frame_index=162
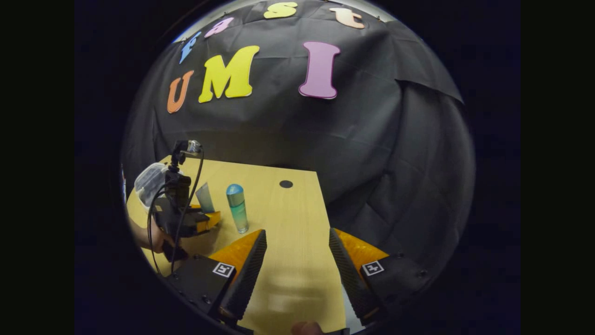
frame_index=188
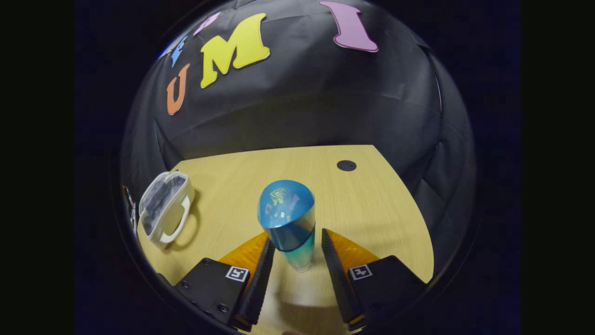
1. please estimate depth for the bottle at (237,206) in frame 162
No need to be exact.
The camera is separated from the bottle at (237,206) in frame 162 by 32cm.
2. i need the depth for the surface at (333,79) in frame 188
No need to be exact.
The surface at (333,79) in frame 188 sits 40cm from the camera.
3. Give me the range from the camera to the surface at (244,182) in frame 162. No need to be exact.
The surface at (244,182) in frame 162 has a depth from the camera of 62cm.
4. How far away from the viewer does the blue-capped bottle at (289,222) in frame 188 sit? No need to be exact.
From the look of it, the blue-capped bottle at (289,222) in frame 188 is 8cm from the camera.
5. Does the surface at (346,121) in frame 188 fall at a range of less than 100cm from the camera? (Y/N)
Y.
